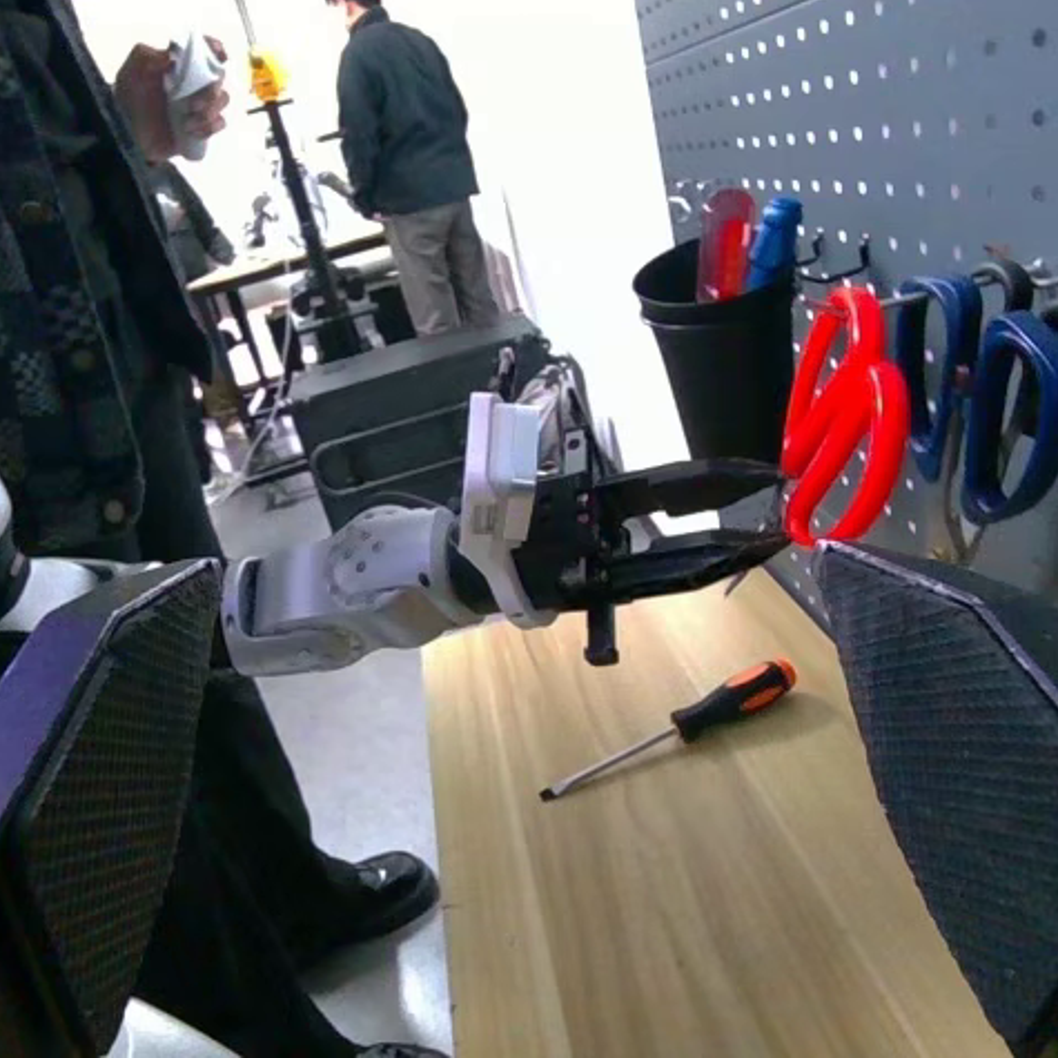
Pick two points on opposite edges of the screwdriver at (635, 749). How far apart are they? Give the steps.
Physical size ≈ 17.9 cm
Endpoints: (542, 796), (793, 671)
Size in pixels = √((793 - 542)² + (796 - 671)²) = 280 px
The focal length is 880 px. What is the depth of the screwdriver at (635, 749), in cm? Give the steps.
Depth = focal length · physical size / size in pixels = 880 · 17.9 / 280 = 56.3 cm
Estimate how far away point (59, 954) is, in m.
0.064
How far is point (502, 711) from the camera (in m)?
0.638
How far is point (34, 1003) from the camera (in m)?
0.065
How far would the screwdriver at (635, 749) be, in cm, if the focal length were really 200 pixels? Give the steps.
Depth = focal length · physical size / size in pixels = 200 · 17.9 / 280 = 12.8 cm
